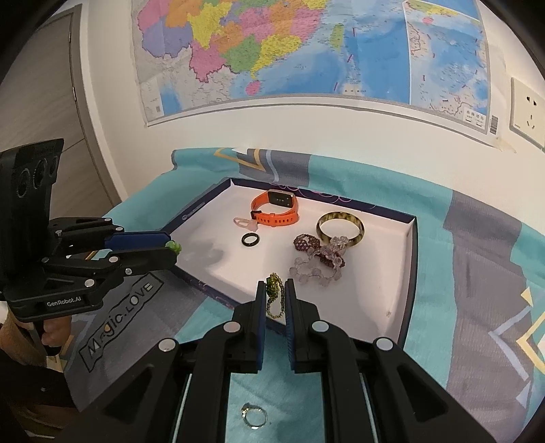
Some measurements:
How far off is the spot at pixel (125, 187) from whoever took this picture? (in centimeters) Around 112.0 cm.
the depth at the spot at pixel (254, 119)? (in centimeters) It's roughly 37.2 cm from the lens.
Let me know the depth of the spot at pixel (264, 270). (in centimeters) About 22.5 cm.
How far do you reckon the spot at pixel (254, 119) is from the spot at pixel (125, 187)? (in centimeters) I get 121.5 cm.
